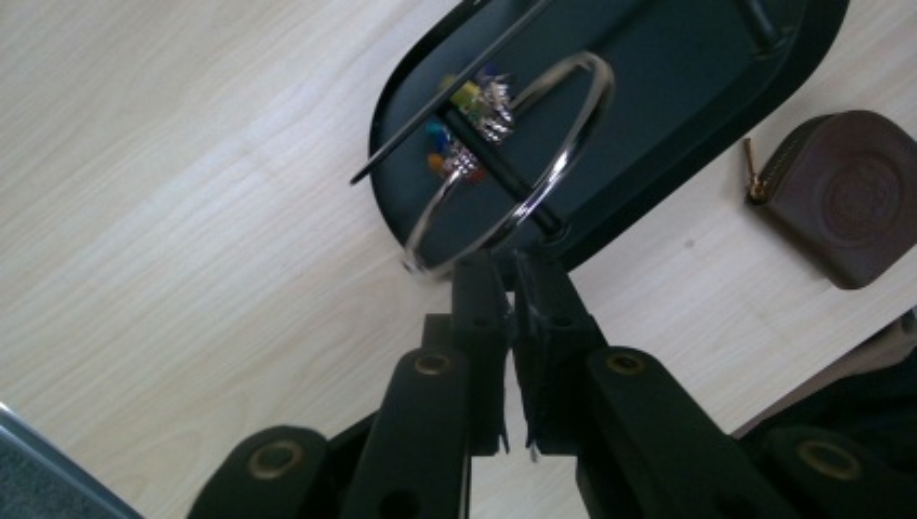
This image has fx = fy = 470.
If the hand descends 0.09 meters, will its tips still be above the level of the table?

yep

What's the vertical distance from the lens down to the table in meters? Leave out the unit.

0.286

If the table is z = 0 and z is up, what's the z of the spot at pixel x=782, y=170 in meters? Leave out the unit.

0.020

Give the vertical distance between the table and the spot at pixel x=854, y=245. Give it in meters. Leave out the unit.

0.028

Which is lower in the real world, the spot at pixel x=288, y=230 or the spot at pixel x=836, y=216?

spot at pixel x=288, y=230

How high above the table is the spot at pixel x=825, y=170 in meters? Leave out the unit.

0.026

